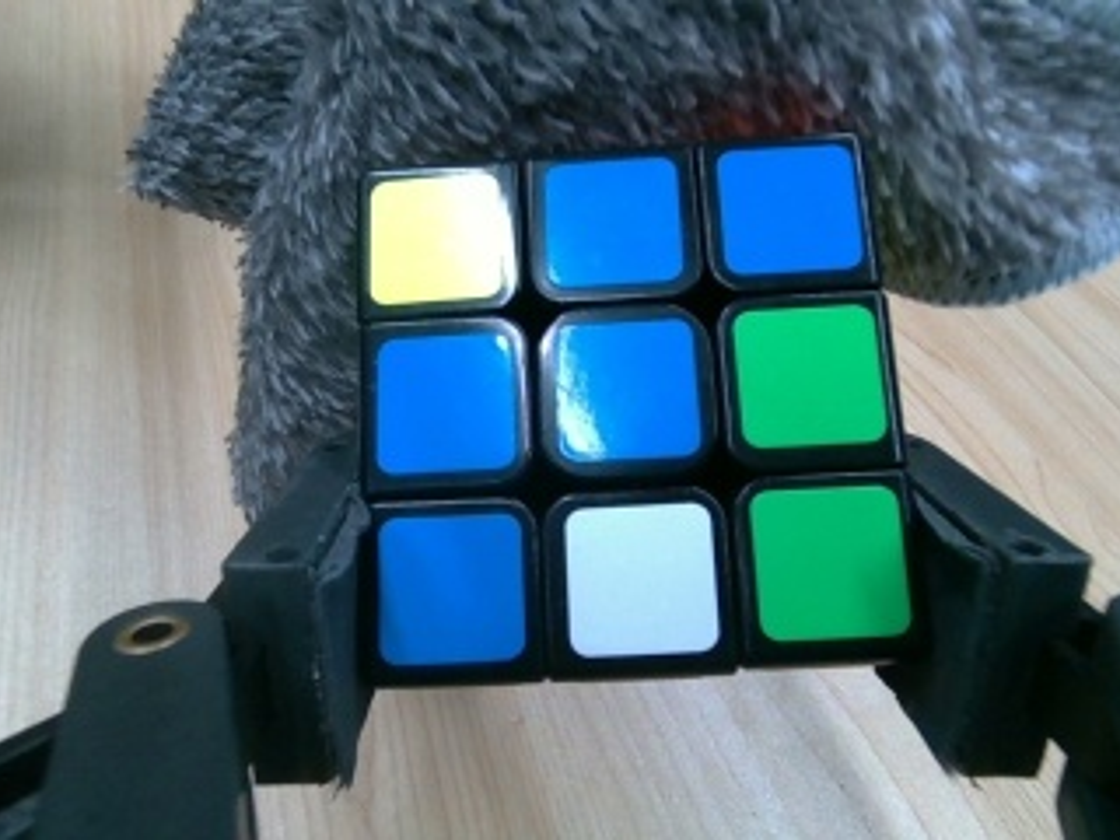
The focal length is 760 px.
Is the grey fuzzy cloth seen at (1030, 68) or is the colour cube seen at (638, 481) the farther one from the camera?
[A] the grey fuzzy cloth
[B] the colour cube
Answer: A
Jaw opening for the colour cube seen at (638, 481)?
[A] 1.5cm
[B] 2.9cm
[C] 5.6cm
Answer: C
What's the as-the-crow-flies distance from the colour cube seen at (638, 481) to the grey fuzzy cloth seen at (1030, 68)?
[A] 8.5cm
[B] 5.2cm
Answer: A
